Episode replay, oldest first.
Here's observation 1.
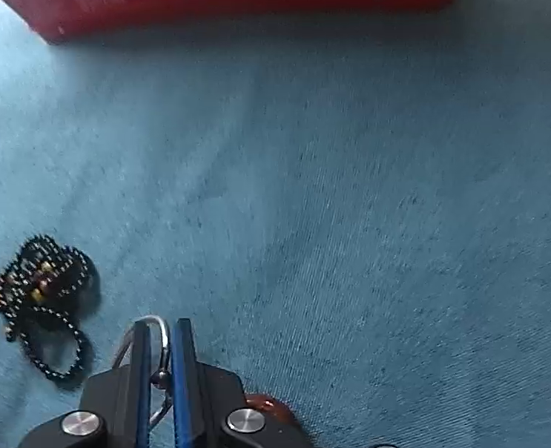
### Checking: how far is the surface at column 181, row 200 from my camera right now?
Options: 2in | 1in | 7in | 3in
7in

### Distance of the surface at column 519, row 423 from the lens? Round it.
5in

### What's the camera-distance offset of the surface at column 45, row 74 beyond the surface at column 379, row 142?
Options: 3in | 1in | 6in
3in

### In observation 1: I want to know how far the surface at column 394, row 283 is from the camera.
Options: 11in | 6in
6in

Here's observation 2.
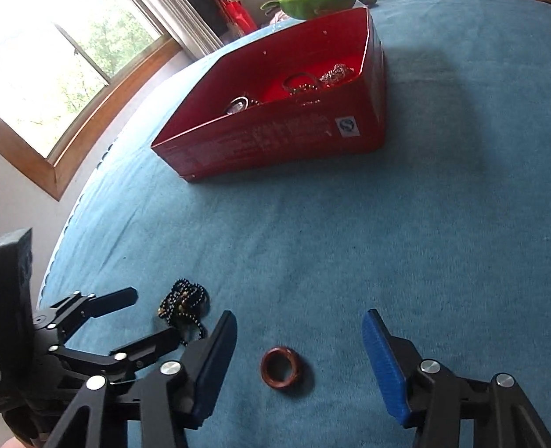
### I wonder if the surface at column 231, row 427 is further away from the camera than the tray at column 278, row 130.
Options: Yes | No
No

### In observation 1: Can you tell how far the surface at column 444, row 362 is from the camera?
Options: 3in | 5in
5in

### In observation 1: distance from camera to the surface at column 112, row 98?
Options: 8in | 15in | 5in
8in

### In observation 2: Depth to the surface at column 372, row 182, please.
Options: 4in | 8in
8in

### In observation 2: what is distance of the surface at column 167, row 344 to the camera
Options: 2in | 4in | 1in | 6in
6in

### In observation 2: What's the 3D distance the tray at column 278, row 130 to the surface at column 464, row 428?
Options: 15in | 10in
10in

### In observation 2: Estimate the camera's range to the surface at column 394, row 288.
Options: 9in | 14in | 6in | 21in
6in

